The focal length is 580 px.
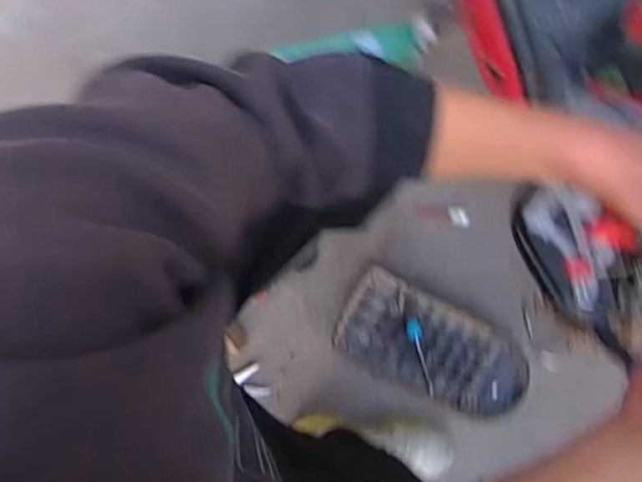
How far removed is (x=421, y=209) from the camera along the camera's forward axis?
0.99 meters

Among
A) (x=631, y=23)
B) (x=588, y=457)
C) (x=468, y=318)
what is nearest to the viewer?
(x=588, y=457)

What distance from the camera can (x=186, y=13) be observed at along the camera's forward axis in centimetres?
101.3

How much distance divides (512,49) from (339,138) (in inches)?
15.80

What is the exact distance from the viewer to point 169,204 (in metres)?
0.24

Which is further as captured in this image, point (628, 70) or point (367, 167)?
point (628, 70)

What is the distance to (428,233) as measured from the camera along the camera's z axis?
3.283 ft

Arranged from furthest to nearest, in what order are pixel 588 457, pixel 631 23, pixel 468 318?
pixel 468 318 > pixel 631 23 > pixel 588 457

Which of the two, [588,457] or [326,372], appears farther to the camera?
[326,372]

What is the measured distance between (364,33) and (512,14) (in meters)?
0.32

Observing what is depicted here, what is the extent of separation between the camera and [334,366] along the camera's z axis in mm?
972

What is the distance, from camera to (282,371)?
3.236 ft

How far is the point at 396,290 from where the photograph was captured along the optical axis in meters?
0.93

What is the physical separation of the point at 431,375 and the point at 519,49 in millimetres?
527

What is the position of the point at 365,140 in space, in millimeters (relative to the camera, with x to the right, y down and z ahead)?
(28, -63, 360)

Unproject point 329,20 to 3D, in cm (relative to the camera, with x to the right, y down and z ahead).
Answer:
(1.4, -36.8, 96.2)

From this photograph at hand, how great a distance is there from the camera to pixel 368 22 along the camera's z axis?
37.01 inches

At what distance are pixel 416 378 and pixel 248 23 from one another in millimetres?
666

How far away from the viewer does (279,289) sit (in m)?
0.97

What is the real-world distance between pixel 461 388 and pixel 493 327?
115mm

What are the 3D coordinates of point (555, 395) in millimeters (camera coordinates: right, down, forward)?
(397, 263, 969)

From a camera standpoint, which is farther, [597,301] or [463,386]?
[463,386]

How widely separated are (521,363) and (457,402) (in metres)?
0.13
